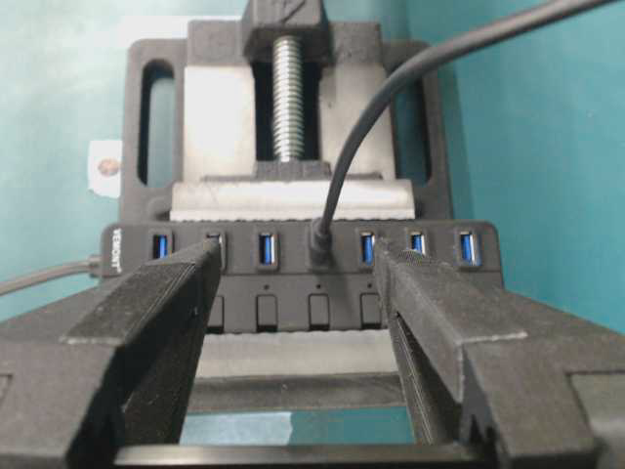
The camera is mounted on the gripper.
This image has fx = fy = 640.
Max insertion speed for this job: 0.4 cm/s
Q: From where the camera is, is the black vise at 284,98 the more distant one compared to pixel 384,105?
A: Yes
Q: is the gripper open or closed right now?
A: It's open, with a clear gap between the two fingers.
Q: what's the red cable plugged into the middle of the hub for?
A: The cable plugged into the middle of the hub is dark grey or black, not red, and the photo doesn't show what it's for.
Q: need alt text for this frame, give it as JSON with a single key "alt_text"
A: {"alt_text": "Wrist camera view of a black multi-port USB hub held in a vise on a teal surface, with a cable plugged in and gripper fingers in the foreground"}
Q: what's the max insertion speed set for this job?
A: The max insertion speed is 0.4 cm/s.
